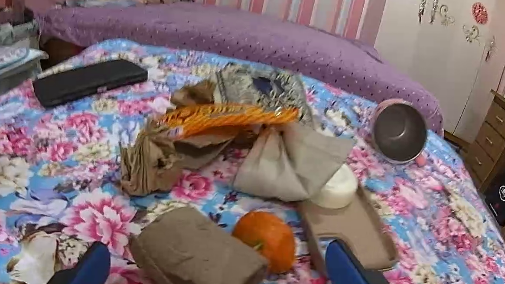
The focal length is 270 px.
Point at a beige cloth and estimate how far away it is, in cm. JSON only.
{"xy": [287, 164], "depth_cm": 19.6}
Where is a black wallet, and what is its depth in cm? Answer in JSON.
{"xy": [90, 81], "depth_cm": 29.9}
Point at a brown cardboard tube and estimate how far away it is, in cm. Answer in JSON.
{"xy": [200, 266], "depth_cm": 10.6}
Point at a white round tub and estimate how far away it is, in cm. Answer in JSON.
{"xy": [337, 190], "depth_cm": 19.3}
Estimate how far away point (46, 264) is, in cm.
12.2
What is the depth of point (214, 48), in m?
0.947
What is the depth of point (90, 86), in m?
0.291
